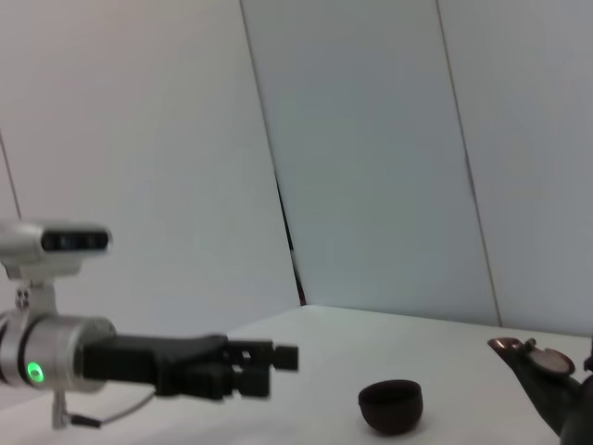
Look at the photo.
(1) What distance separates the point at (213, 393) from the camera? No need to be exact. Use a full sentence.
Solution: The picture puts the point at (213, 393) at a depth of 41 cm.
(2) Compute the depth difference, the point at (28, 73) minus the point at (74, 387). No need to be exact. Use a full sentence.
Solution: The point at (28, 73) is more remote from the camera than the point at (74, 387) by 34 cm.
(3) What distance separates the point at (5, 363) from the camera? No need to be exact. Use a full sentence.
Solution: Seen from the camera, the point at (5, 363) lies at a depth of 42 cm.
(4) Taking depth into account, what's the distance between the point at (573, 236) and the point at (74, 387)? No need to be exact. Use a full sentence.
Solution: The distance from the point at (573, 236) to the point at (74, 387) is 49 cm.
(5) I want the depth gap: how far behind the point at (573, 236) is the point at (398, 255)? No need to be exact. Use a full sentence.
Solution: The front-to-back separation from the point at (573, 236) back to the point at (398, 255) is 21 cm.
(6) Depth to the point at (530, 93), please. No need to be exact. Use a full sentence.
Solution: The point at (530, 93) lies at roughly 58 cm from the camera.
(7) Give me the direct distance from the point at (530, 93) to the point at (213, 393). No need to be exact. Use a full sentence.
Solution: The straight-line distance between the point at (530, 93) and the point at (213, 393) is 43 cm.
